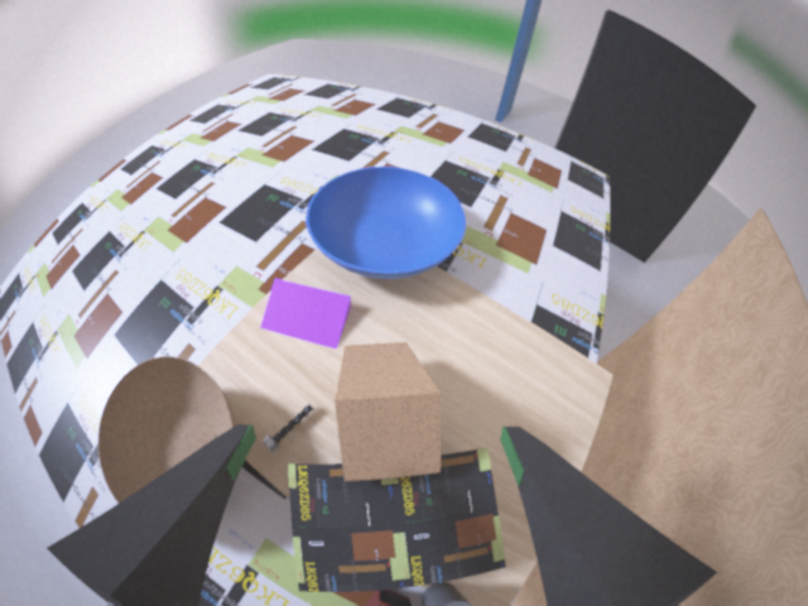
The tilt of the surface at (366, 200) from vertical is 54 degrees.
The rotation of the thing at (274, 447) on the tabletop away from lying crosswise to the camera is 49 degrees.
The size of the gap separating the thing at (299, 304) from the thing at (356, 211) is 0.02m.
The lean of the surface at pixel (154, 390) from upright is 41 degrees.
